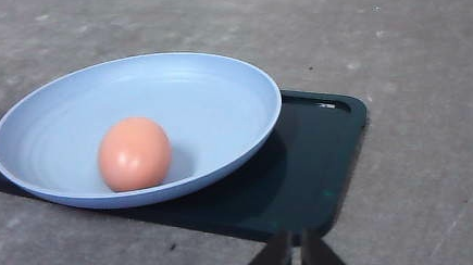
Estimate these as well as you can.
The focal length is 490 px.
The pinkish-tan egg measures 1.7 inches across.
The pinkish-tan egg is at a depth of 11.5 inches.
